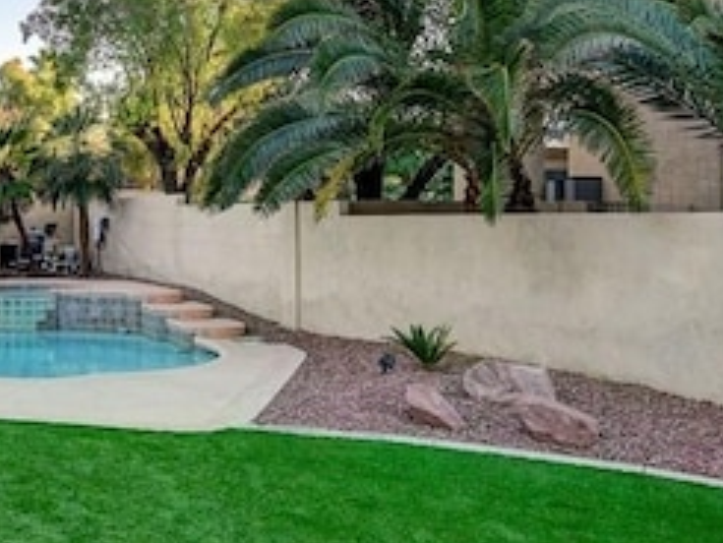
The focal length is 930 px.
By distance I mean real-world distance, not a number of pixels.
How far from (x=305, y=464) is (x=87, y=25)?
18901 mm

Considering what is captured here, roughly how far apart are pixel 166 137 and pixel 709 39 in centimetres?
1721

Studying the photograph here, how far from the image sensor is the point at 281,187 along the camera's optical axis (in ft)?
40.4

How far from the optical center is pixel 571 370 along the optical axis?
447 inches

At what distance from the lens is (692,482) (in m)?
7.96

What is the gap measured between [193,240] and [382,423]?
36.0 feet

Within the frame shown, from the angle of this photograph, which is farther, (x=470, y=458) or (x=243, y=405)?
(x=243, y=405)

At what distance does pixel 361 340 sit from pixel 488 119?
3.81m

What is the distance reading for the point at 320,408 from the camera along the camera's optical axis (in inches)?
378

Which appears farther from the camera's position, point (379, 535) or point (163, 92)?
point (163, 92)

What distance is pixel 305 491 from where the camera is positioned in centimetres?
680

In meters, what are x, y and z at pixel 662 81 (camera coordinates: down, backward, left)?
(-2.04, -10.67, -3.05)

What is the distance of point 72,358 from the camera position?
47.4 ft

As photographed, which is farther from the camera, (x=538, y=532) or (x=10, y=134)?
(x=10, y=134)

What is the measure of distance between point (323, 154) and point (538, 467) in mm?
5668

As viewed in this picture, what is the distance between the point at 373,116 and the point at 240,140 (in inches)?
92.5

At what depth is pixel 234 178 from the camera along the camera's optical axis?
1294cm

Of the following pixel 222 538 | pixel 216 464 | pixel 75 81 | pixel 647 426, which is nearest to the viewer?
pixel 222 538

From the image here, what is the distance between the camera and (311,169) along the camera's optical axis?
12339mm

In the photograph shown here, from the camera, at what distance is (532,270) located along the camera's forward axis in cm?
1175

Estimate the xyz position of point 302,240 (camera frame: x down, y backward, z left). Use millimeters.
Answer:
(-508, -15074, 1009)

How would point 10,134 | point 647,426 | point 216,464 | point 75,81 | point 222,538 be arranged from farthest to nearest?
point 75,81
point 10,134
point 647,426
point 216,464
point 222,538

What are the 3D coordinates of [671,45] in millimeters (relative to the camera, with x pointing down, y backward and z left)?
(-2201, -9741, -2868)
